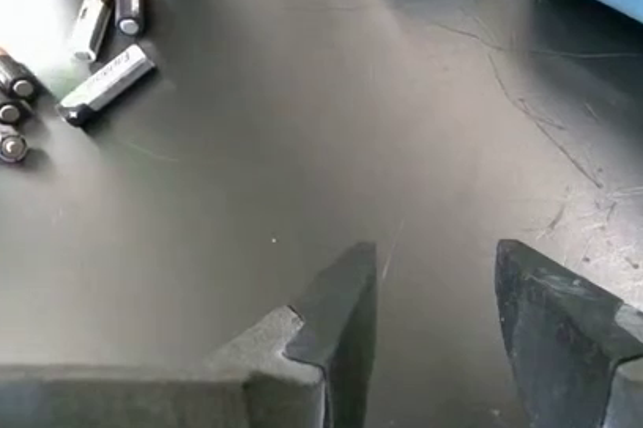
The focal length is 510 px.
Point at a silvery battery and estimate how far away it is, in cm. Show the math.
Location: (128, 68)
Endpoints: (63, 119), (144, 54)
Size in pixels = sqrt((144 - 63)^2 + (119 - 54)^2) = 104 px
Actual size: about 5.0 cm
Depth = focal length * actual size / size in pixels = 510 * 5.0 / 104 = 24.5 cm
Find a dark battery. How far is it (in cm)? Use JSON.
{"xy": [11, 76], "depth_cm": 27.3}
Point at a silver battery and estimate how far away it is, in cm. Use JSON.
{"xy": [96, 7], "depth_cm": 28.0}
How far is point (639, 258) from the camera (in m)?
0.153
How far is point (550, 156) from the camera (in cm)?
17.5
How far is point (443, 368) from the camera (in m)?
0.154
